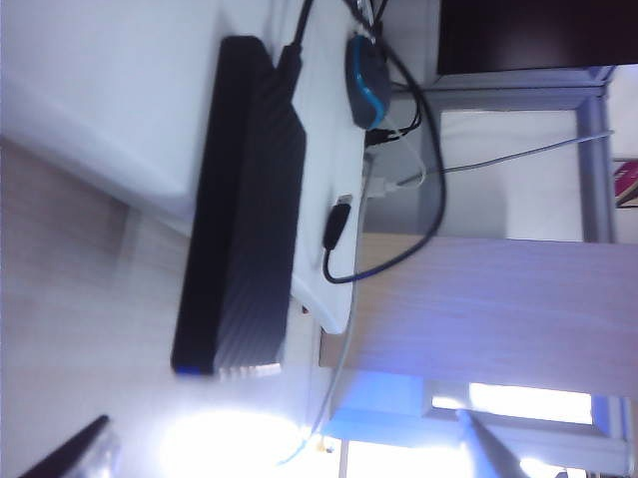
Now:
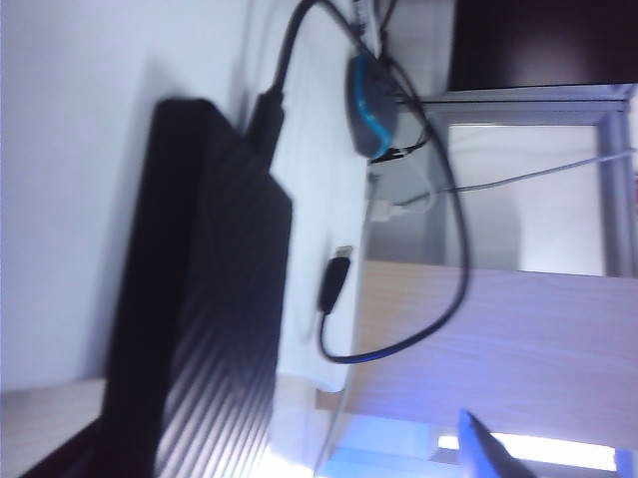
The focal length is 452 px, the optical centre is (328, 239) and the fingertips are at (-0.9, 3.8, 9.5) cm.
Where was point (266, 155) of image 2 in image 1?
[289, 88]
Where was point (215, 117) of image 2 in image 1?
[261, 45]
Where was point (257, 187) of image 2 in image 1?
[284, 109]
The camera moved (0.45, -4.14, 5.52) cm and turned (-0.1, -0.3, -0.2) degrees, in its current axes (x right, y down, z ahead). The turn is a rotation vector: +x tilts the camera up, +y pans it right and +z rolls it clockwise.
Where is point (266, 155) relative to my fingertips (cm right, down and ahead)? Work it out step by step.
Same point in image 1: (289, 88)
Lens distortion: small
With the camera's turn undone = (289, 88) rotated by (0.1, 0.3, 0.2) degrees = (292, 87)
Parallax in y = 87 - 155 = -68 px
Pixels from centre = 87 - 239 = -152 px
Depth = (focal length * move down - pixels from centre * move ahead) / parallax = (452 * (-4.14) - (-152) * 5.52) / (-68) = (-1871.28 - (-839.04)) / (-68) = -1032.24 / (-68) = 15.2 cm
Right of the camera = (x - centre x) * depth / focal length = (266 - 328) * 15.2 / 452 = -2.1 cm
Down from the camera = (y - centre y) * depth / focal length = (155 - 239) * 15.2 / 452 = -2.8 cm
Offset = (right, down, depth) - fingertips = (-2.1, -2.8, 15.2) - (-0.9, 3.8, 9.5) = (-1.2, -6.6, 5.7) cm
Between the fingers? no
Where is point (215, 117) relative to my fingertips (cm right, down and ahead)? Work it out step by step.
Same point in image 1: (261, 45)
Lens distortion: small
With the camera's turn undone = (261, 45) rotated by (0.1, 0.3, 0.2) degrees = (264, 44)
Parallax in y = 44 - 117 = -73 px
Pixels from centre = 44 - 239 = -195 px
Depth = (focal length * move down - pixels from centre * move ahead) / parallax = (452 * (-4.14) - (-195) * 5.52) / (-73) = (-1871.28 - (-1076.4)) / (-73) = -794.88 / (-73) = 10.9 cm
Right of the camera = (x - centre x) * depth / focal length = (215 - 328) * 10.9 / 452 = -2.7 cm
Down from the camera = (y - centre y) * depth / focal length = (117 - 239) * 10.9 / 452 = -2.9 cm
Offset = (right, down, depth) - fingertips = (-2.7, -2.9, 10.9) - (-0.9, 3.8, 9.5) = (-1.8, -6.7, 1.4) cm
Between the fingers? no
